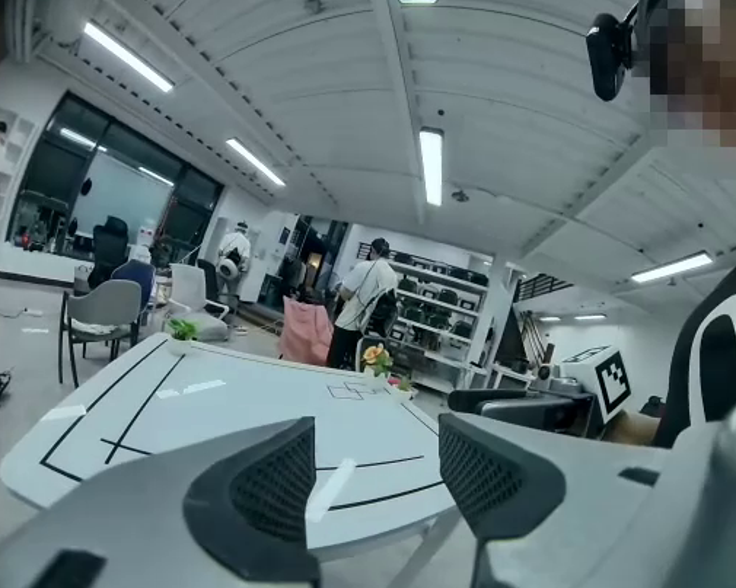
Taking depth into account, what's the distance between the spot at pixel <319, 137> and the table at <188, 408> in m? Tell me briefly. Straight line: 3.28 m.
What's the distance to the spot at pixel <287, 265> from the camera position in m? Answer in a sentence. The camera is 5.26 m from the spot at pixel <287, 265>.
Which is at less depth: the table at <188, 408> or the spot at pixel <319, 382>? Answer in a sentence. Pretty sure it's the table at <188, 408>.
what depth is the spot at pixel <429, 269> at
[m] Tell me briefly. Estimated at 3.71 m.
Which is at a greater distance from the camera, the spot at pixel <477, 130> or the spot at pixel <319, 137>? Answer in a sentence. That's the spot at pixel <319, 137>.
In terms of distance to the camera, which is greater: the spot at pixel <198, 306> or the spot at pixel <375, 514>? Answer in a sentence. The spot at pixel <198, 306> is the farther one.
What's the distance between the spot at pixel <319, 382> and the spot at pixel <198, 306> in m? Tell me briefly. roughly 2.18 m
